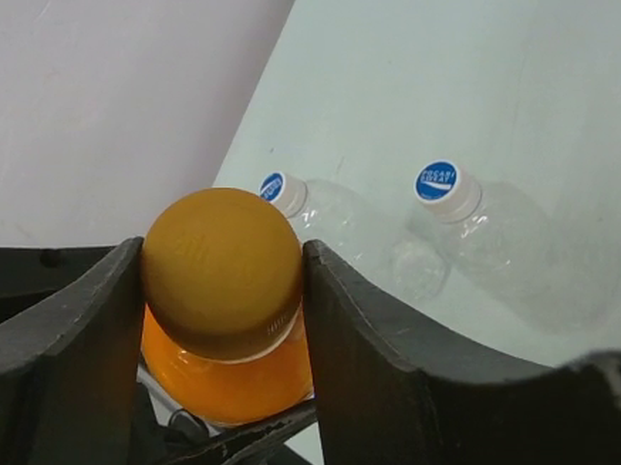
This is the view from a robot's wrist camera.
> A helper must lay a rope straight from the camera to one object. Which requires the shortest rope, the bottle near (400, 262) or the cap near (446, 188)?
the cap
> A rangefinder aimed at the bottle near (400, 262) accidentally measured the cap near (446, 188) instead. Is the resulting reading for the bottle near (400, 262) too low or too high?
too low
